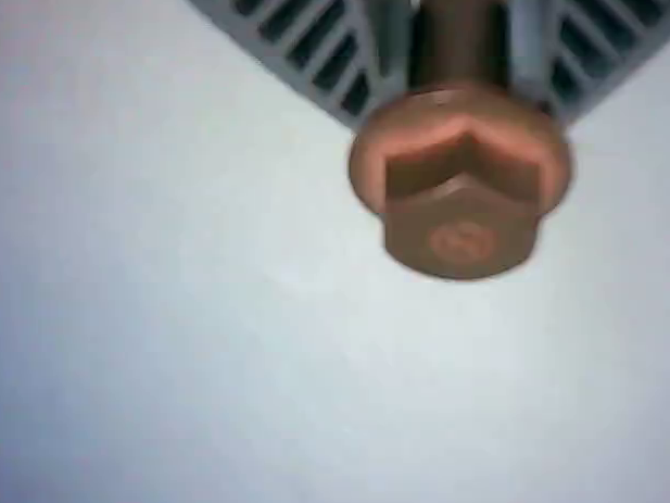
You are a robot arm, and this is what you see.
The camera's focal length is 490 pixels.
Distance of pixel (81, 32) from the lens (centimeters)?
~16.4 centimeters
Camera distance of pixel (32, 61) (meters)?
~0.169 meters
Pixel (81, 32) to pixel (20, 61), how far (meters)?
~0.027 meters
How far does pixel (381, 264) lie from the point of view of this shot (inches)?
~7.6 inches
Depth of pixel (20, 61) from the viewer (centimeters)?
~16.9 centimeters
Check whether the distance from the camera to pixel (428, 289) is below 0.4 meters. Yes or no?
yes
